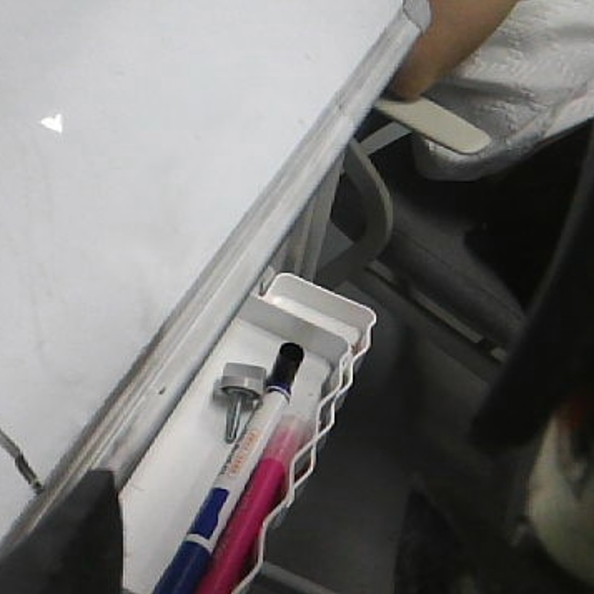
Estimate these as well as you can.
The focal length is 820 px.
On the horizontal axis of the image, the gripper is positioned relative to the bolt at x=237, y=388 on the right.
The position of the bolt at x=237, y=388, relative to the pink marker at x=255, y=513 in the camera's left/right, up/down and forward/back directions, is 1.1 centimeters left, 5.8 centimeters up and 5.1 centimeters forward.
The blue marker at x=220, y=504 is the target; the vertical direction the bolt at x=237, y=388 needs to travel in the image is down.
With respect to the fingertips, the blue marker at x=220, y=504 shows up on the left side of the frame.
